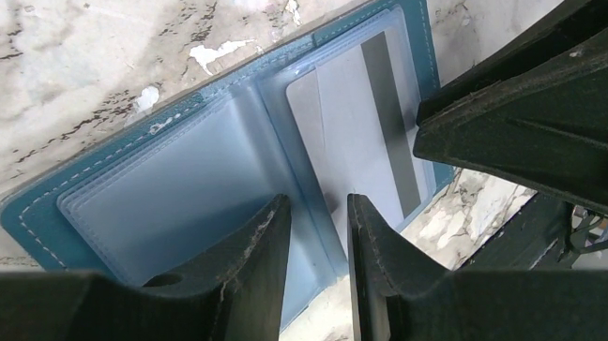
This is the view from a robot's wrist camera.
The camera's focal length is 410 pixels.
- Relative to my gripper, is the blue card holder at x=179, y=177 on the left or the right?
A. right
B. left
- B
